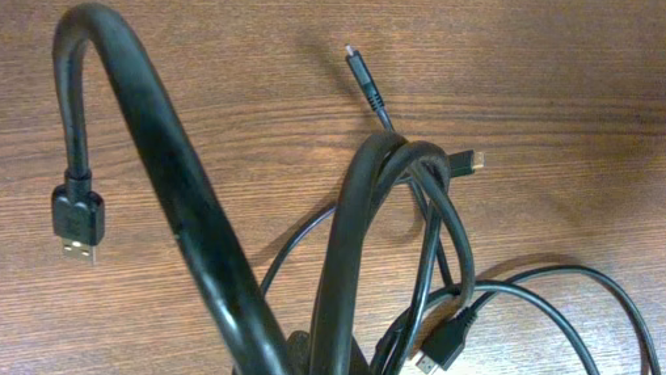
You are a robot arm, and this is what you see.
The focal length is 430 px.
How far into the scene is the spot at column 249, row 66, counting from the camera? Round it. It's 28cm away.
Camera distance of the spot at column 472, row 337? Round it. Estimated at 29cm.
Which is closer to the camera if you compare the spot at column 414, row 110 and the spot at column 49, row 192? The spot at column 49, row 192, by the look of it.
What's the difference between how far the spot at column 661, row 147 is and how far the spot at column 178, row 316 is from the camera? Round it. The spot at column 661, row 147 is farther by 8cm.
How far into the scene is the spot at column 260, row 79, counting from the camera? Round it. 28cm from the camera.
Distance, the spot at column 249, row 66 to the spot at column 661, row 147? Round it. Approximately 32cm.
